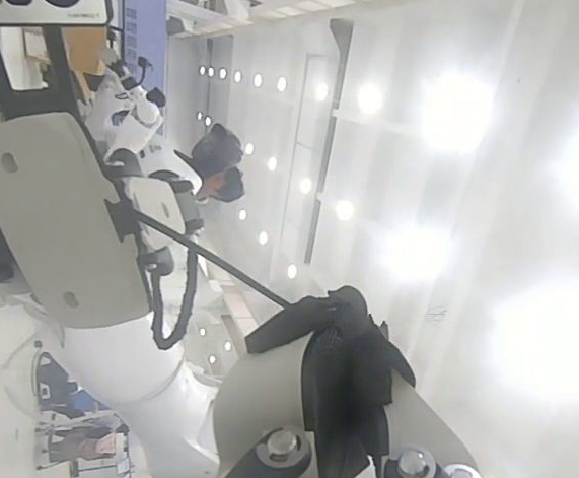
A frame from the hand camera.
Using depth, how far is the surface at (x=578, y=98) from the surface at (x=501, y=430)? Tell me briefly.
distance from the surface at (x=578, y=98) to the surface at (x=501, y=430) is roughly 304 centimetres
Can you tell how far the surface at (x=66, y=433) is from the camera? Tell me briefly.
The z-distance from the camera to the surface at (x=66, y=433) is 435 centimetres.
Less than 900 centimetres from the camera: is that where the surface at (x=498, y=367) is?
yes
